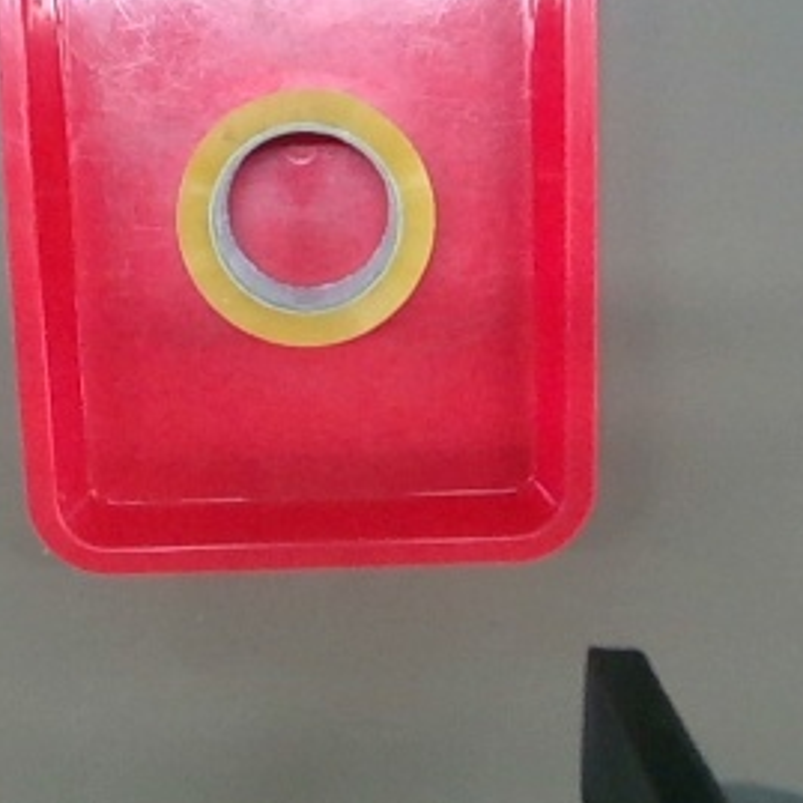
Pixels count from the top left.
**the tape at (270,308) how wide
Give it in millimetres. Just the number.**
111

**For this image, determine the depth of the tape at (270,308). Give it in millimetres. Just the number.**
506

